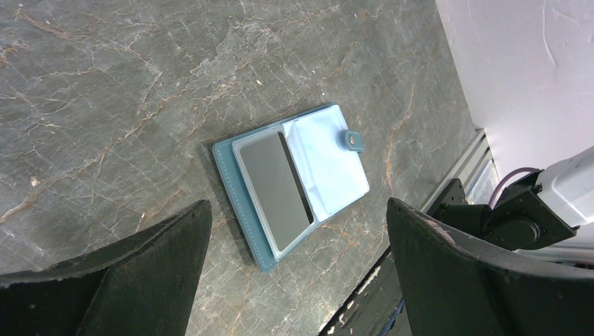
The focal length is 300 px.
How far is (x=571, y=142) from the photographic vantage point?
0.563 metres

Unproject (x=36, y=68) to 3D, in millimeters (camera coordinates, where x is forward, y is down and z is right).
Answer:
(165, -55, -146)

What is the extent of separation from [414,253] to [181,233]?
0.086 meters

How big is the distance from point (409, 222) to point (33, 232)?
0.186 metres

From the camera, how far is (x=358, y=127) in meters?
0.349

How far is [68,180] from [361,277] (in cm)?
26.9

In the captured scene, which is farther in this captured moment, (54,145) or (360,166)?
(360,166)

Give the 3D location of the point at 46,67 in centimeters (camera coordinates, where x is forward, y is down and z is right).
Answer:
(16.8, -5.7, -14.3)

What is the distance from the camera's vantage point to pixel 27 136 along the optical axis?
6.25 inches

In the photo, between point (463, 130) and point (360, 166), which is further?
point (463, 130)

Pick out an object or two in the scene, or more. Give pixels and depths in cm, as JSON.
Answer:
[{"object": "black base rail", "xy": [364, 308], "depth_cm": 31.6}, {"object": "dark grey card", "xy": [273, 189], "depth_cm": 24.2}, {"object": "card holder", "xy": [291, 185], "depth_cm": 25.9}]

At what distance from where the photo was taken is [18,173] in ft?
0.508

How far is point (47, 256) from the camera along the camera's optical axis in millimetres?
158

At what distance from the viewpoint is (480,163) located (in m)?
0.596

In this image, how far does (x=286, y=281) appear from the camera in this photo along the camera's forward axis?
0.842 ft

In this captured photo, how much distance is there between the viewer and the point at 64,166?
0.167 metres

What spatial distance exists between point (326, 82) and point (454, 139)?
322 millimetres

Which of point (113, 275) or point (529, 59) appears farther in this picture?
point (529, 59)
